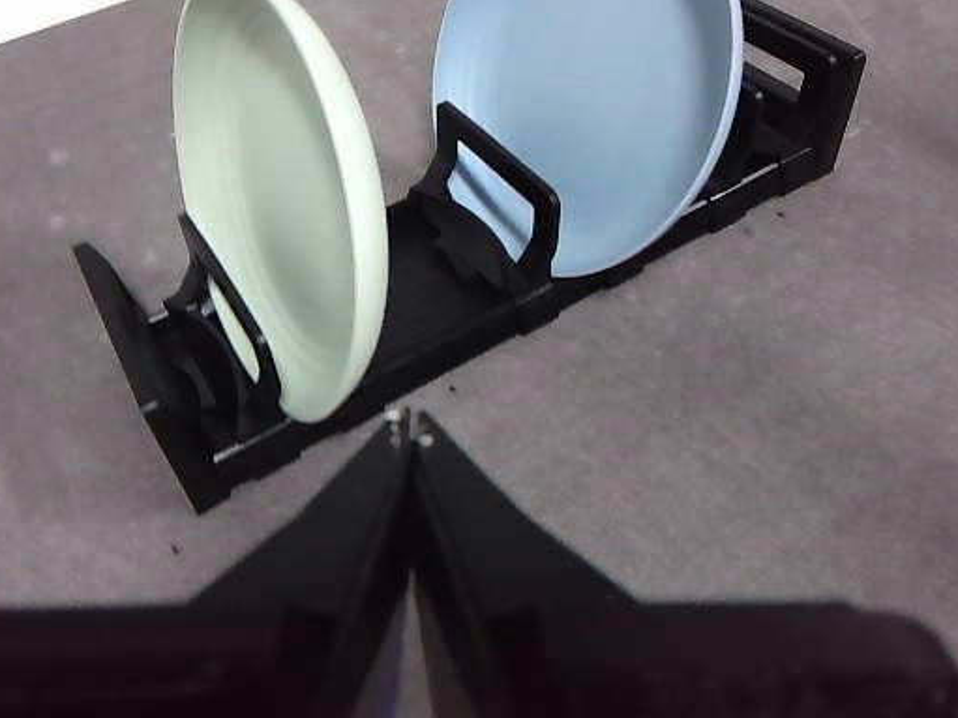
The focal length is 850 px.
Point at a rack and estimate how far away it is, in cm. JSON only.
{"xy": [464, 297], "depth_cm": 45.3}
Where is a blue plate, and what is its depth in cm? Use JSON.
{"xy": [589, 44], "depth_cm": 44.9}
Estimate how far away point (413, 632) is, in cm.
33.4
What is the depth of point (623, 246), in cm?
41.9
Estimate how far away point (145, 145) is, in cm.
59.2
